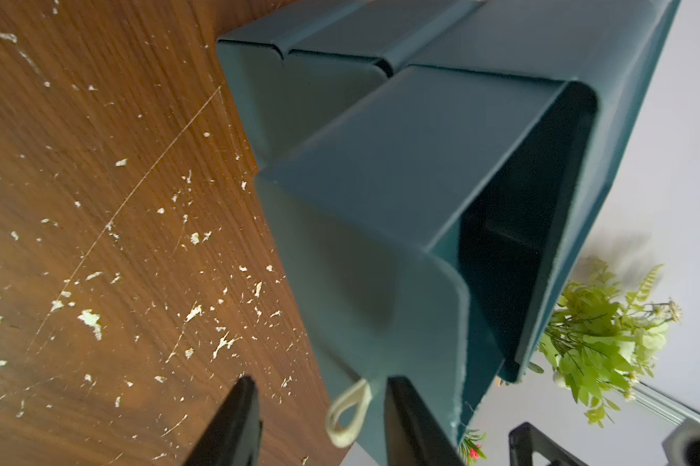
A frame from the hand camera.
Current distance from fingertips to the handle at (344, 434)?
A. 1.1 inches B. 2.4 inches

B

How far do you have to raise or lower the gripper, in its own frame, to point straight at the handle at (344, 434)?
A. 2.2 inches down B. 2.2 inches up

A

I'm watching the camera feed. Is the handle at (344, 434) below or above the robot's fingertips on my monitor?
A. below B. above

A

